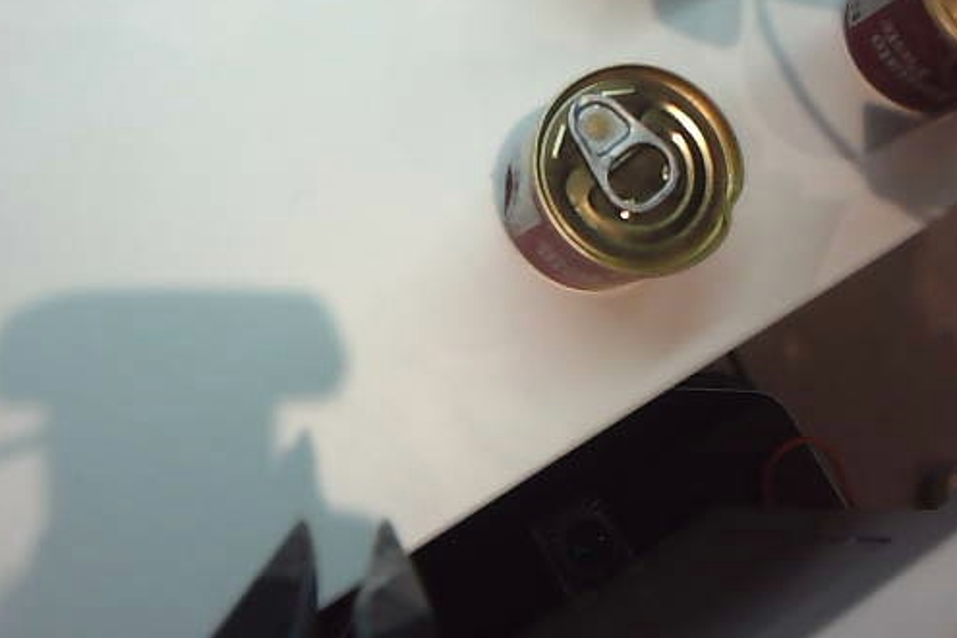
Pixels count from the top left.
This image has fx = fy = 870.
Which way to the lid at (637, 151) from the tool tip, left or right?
Right.
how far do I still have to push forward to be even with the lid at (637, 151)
13.4 centimetres.
